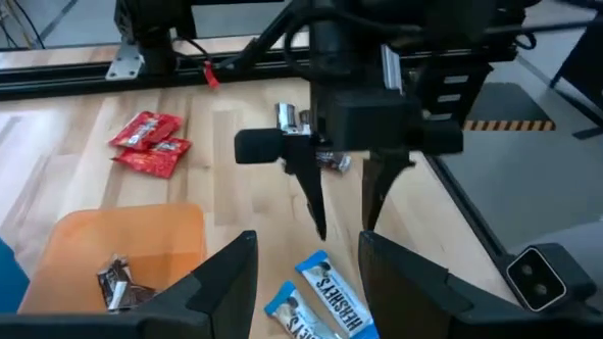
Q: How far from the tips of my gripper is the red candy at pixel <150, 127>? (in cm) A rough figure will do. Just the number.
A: 41
